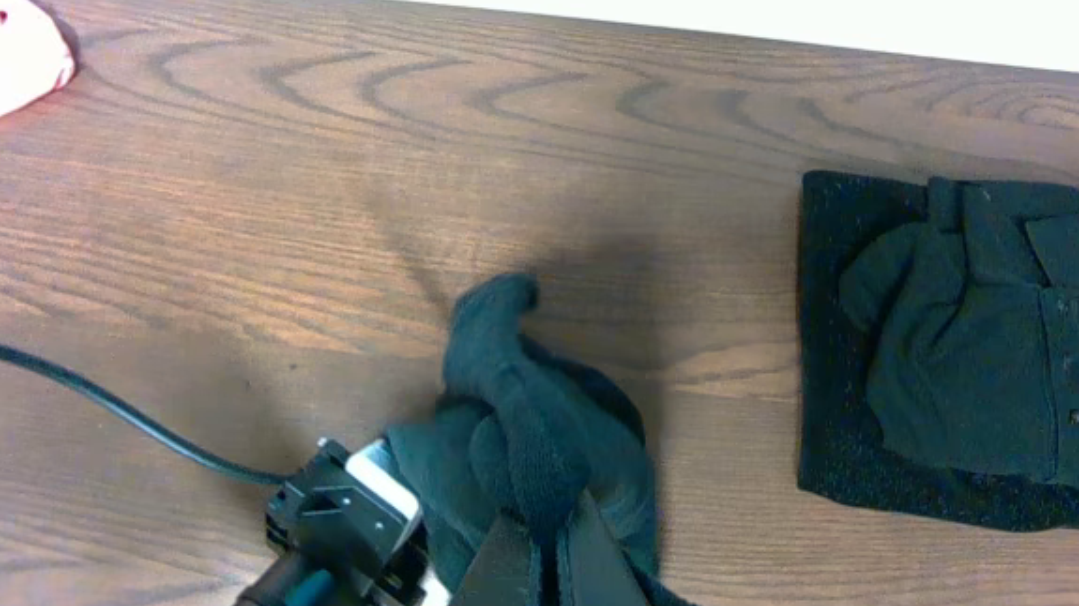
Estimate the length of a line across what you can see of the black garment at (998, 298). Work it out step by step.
Real size ≈ 21.7 cm
Edge pixels: (998, 182), (998, 473)
Size in pixels = 473 - 182 = 291 px
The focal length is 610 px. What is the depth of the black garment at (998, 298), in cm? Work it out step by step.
Distance = focal length × real size / size in pixels = 610 × 21.7 / 291 = 45.5 cm
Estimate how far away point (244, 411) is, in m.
0.482
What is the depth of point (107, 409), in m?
0.481
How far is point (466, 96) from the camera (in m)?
0.563
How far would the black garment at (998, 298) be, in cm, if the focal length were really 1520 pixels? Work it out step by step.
Distance = focal length × real size / size in pixels = 1520 × 21.7 / 291 = 113.3 cm
